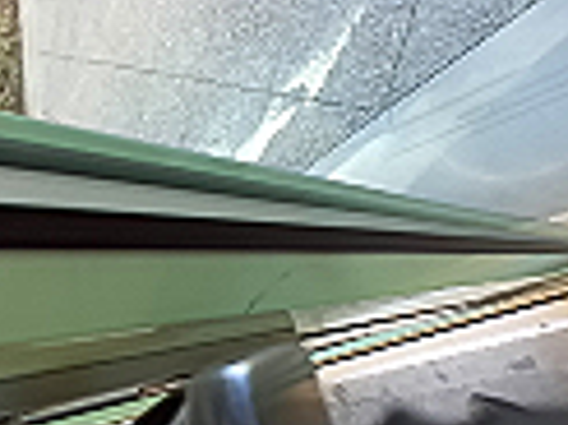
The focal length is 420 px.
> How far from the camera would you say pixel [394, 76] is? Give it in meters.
1.225 m
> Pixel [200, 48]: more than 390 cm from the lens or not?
No
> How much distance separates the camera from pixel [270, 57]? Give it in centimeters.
136.5 cm
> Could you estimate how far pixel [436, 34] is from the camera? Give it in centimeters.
113.6 cm
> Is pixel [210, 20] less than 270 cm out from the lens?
Yes
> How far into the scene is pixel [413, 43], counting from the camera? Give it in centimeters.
118.6 cm
